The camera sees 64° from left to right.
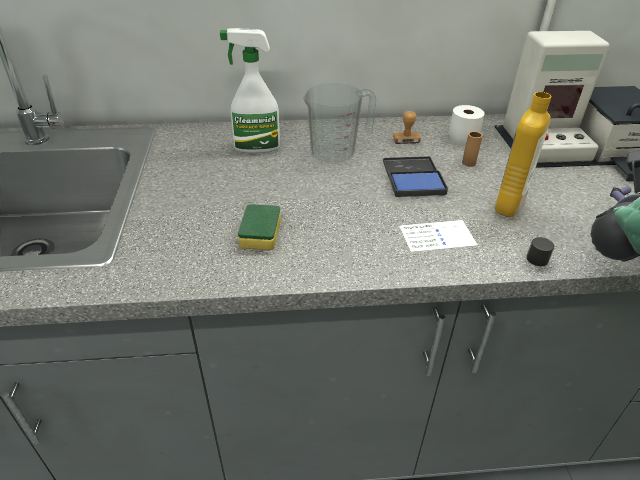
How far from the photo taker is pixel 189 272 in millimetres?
877

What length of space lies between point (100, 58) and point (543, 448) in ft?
4.801

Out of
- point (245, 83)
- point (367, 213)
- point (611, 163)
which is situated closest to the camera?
point (367, 213)

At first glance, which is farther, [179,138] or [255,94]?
[179,138]

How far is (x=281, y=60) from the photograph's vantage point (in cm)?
122.0

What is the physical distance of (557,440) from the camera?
1.326 metres

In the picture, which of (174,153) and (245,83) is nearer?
(245,83)

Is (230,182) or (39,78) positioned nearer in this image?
(230,182)

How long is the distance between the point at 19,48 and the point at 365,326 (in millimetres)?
978

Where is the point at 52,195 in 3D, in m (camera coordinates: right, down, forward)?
(-0.650, -0.108, 1.249)

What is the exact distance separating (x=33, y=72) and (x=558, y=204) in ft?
3.927

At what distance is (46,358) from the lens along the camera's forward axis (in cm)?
94.8

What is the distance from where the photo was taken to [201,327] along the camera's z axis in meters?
0.932

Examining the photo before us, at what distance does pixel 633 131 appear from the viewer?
3.699ft

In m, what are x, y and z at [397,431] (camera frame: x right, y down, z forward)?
(0.185, 0.457, 1.226)

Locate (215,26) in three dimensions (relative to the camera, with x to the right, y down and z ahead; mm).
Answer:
(-235, -481, 1158)

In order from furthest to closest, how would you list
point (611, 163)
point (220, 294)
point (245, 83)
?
1. point (611, 163)
2. point (245, 83)
3. point (220, 294)

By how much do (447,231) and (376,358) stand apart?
0.292 meters

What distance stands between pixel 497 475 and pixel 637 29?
1272 mm

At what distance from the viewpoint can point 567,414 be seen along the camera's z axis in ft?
4.090

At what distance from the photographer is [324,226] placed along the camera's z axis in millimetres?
980

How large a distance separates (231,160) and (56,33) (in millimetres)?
473

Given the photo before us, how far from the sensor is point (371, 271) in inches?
34.85
